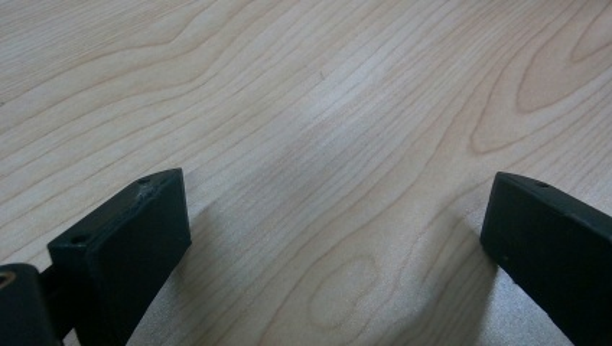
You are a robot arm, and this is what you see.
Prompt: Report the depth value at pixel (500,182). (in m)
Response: 0.081 m

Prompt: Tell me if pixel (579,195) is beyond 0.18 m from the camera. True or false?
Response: False

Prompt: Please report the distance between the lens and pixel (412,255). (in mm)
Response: 96 mm

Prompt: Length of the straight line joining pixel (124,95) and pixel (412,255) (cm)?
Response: 12.0 cm

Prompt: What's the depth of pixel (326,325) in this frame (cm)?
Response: 8.8 cm

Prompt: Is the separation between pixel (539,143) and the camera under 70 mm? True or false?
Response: False

